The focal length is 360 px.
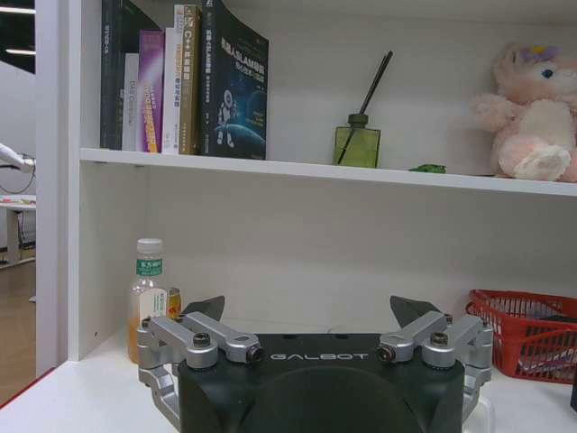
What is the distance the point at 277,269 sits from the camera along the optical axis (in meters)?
0.781

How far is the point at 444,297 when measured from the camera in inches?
30.37

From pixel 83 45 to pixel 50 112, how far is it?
33.1 cm

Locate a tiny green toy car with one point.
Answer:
(427, 169)

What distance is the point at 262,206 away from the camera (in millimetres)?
766

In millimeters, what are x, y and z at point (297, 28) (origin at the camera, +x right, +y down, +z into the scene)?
(15, -394, 719)

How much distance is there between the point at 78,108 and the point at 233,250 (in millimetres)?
394

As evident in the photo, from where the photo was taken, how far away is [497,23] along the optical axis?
703mm

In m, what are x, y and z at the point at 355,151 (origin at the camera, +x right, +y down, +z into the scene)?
(0.132, -0.141, 0.708)

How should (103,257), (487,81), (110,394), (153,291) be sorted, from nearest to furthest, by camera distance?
1. (110,394)
2. (153,291)
3. (103,257)
4. (487,81)

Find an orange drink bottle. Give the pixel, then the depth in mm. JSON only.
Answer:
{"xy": [147, 299], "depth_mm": 566}

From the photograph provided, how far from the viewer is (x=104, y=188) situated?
60.6cm

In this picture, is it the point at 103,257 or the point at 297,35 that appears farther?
the point at 297,35

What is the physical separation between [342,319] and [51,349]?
68.0 cm

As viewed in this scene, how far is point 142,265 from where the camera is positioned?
572 mm

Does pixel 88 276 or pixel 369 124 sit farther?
pixel 369 124

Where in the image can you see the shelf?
[298,169]

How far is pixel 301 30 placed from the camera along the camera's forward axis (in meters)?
0.719

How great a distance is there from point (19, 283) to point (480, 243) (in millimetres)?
3669

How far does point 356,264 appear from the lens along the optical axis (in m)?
0.771
